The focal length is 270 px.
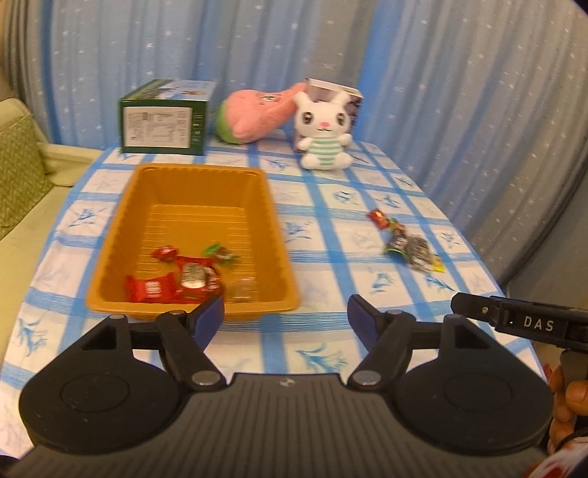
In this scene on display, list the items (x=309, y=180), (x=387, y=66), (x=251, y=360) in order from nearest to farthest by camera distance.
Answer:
(x=251, y=360) → (x=309, y=180) → (x=387, y=66)

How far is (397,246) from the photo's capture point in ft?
1.468

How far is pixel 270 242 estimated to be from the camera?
339 mm

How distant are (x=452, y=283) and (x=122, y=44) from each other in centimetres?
121.8

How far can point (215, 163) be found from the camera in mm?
562

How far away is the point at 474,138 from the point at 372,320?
1.061 meters

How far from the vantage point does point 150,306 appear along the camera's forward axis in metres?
0.223

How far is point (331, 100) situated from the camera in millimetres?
589

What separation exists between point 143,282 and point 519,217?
143.6 centimetres

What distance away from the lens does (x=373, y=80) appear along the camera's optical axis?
2.536 feet

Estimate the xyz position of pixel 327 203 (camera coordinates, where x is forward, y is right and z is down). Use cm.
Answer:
(52.6, 7.9, -5.6)

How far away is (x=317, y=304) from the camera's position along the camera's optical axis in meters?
0.345

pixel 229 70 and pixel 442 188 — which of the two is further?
pixel 442 188

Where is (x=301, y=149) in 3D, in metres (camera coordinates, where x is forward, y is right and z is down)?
(0.668, 0.038, -0.208)

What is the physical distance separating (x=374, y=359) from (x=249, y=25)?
2.993ft

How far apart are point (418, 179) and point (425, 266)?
627mm

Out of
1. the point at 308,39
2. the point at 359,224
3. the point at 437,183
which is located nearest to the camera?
the point at 359,224

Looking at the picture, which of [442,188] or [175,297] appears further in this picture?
[442,188]

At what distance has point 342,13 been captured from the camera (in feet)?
1.912

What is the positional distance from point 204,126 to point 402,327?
562 mm

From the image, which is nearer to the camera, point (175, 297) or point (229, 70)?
point (175, 297)

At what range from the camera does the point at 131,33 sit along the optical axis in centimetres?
66.6

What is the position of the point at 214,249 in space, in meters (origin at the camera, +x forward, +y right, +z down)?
(0.356, -0.096, 0.023)
